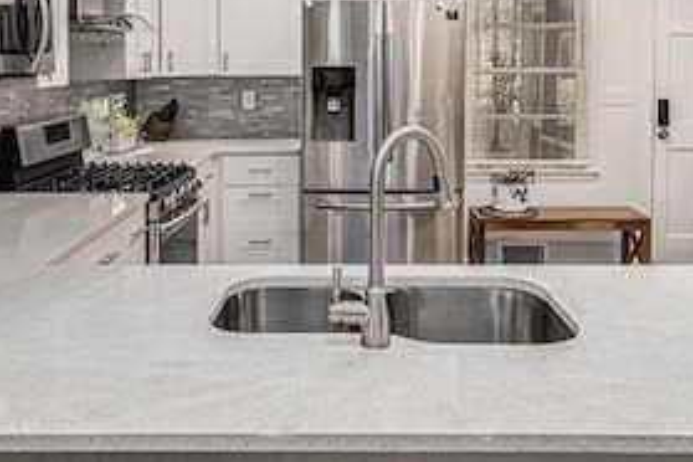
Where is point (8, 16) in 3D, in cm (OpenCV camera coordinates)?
(-101, -64, 284)

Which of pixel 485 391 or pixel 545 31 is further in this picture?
pixel 545 31

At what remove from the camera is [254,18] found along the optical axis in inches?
220

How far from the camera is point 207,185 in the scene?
198 inches

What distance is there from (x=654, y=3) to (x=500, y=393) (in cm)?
504

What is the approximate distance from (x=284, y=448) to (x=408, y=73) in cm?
405

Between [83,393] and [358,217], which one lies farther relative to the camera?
[358,217]

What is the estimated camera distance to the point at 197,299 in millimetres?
1958

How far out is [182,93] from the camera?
19.5ft

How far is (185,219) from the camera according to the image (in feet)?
13.5

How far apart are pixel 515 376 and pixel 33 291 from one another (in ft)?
3.40

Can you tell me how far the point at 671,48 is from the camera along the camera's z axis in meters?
5.94

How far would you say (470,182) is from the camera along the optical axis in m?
5.99

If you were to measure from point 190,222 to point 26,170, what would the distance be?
0.76 m

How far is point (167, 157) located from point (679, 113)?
3.20m

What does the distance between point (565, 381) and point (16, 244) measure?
1.65m

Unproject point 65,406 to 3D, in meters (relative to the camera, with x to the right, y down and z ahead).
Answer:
(-0.39, 0.24, 1.37)

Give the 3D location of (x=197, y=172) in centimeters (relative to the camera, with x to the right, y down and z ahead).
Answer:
(-71, -29, 464)

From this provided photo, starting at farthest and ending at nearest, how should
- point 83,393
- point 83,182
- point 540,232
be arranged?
point 540,232 > point 83,182 > point 83,393

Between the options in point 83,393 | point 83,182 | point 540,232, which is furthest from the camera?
point 540,232

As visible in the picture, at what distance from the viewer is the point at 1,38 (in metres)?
2.80

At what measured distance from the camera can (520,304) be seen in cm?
210

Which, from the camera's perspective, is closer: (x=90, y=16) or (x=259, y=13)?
(x=90, y=16)
